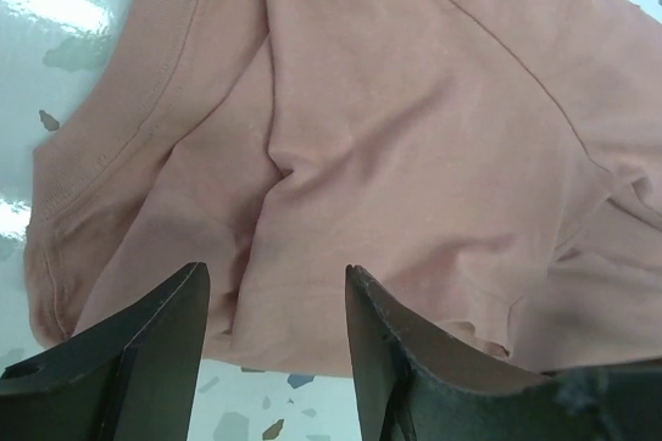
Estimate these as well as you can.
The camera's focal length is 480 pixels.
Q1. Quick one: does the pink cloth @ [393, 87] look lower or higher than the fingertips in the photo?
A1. Higher.

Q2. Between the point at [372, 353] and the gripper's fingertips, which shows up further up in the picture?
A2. The gripper's fingertips.

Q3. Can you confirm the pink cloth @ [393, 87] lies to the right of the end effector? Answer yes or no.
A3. Yes.

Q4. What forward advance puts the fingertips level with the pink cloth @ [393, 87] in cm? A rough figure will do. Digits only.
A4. 11

